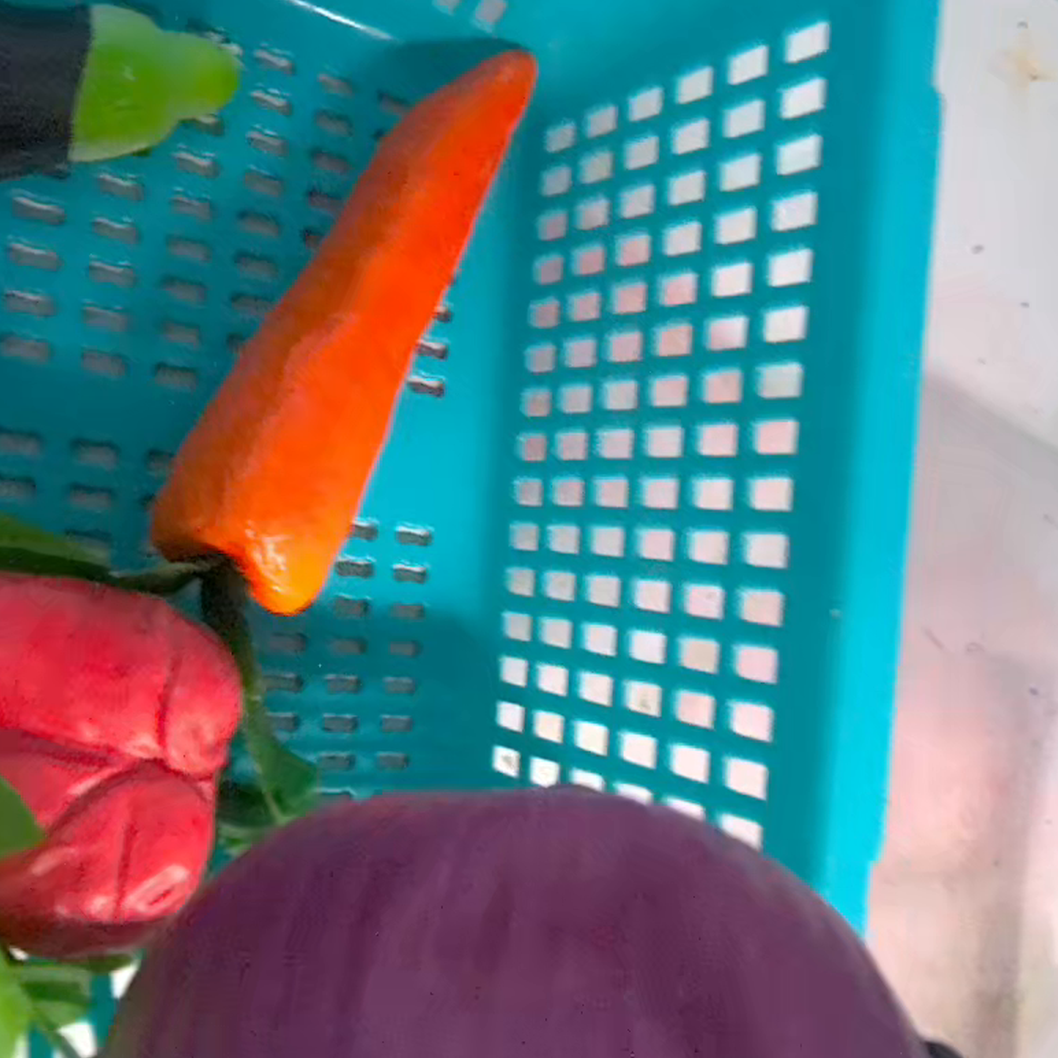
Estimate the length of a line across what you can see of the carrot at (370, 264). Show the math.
Physical span ~ 11.9 cm
Edge pixels: (232, 561), (457, 78)
Span in the image = sqrt((457 - 232)**2 + (561 - 78)**2) = 533 px
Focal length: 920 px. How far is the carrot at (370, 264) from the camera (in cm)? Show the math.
Distance from the camera = focal length * physical span / span in the image = 920 * 11.9 / 533 = 20.5 cm
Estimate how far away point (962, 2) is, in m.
0.34
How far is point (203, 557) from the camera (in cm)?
18.1
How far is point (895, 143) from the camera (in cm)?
16.8
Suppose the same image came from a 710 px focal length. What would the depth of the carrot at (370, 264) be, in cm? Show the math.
Distance from the camera = focal length * physical span / span in the image = 710 * 11.9 / 533 = 15.9 cm
